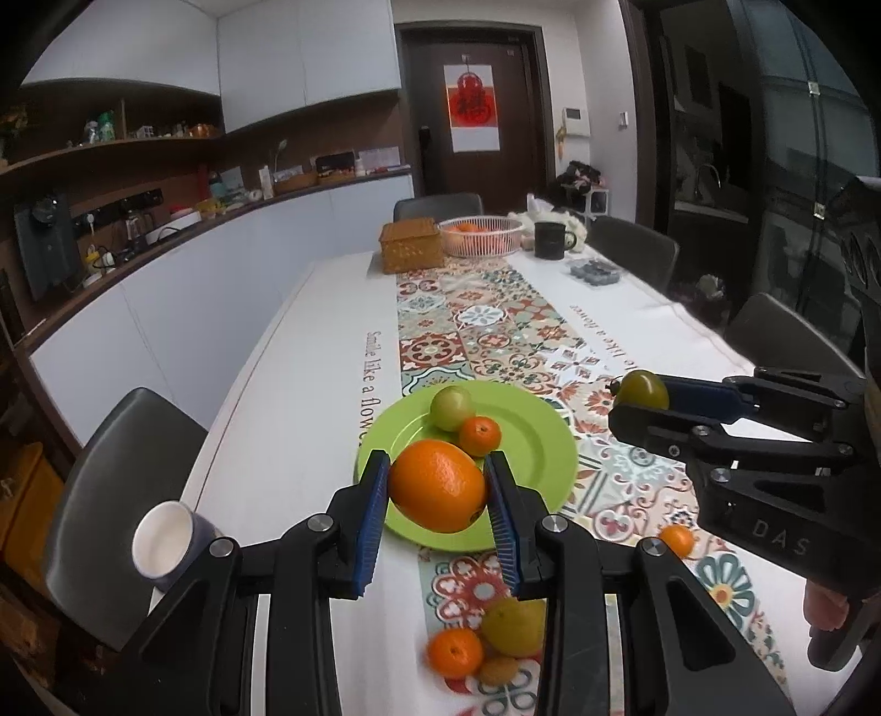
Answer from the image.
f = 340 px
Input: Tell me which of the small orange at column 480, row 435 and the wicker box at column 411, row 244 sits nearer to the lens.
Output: small orange
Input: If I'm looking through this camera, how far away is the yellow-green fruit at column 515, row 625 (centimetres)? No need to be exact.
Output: 17
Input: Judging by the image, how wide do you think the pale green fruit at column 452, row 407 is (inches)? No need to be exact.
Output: 2
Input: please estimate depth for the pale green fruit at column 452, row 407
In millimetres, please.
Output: 350
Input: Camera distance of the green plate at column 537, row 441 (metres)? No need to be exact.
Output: 0.34
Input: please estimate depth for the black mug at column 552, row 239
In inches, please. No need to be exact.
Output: 32
